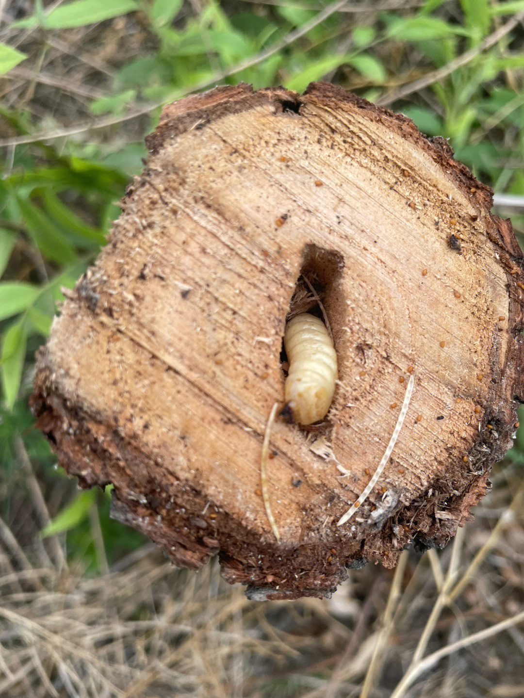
depth of the bore hole @ [318, 302]
A) 7.1 inches
B) 14.8 inches
A) 7.1 inches
For this image, is the green leaf @ [422, 28] less than 6 inches away from the camera?
A) No
B) Yes
A) No
Distance of the thin white strand @ [384, 456] from the lens?
A) 9.9 inches
B) 6.6 inches
B) 6.6 inches
